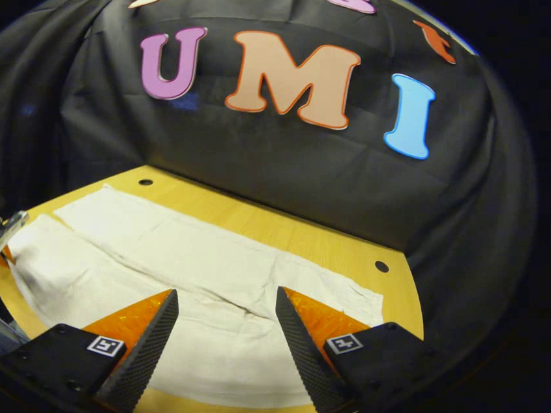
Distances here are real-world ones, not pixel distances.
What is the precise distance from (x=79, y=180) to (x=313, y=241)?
1016mm

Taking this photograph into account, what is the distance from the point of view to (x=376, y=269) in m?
0.55

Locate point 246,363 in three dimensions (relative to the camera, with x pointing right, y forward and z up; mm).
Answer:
(-22, 224, -261)

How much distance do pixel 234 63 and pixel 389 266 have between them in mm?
822

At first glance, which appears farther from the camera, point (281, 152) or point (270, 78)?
point (281, 152)

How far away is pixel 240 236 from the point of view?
530 mm

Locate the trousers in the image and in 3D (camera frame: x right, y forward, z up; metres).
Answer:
(200, 277), at (-0.137, 0.363, -0.156)

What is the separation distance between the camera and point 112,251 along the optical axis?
327 mm

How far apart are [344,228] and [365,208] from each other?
4.28 inches

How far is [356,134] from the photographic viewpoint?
54.8 cm

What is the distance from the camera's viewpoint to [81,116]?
0.50m

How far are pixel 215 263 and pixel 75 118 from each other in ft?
2.87

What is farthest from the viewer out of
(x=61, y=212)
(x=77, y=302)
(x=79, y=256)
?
(x=61, y=212)

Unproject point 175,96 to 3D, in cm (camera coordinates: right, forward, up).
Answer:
(-29.0, 51.8, 39.5)

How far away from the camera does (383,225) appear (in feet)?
2.13

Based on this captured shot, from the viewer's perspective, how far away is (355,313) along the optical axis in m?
0.37

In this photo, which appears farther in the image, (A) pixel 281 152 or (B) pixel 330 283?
(A) pixel 281 152

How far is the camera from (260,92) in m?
0.51
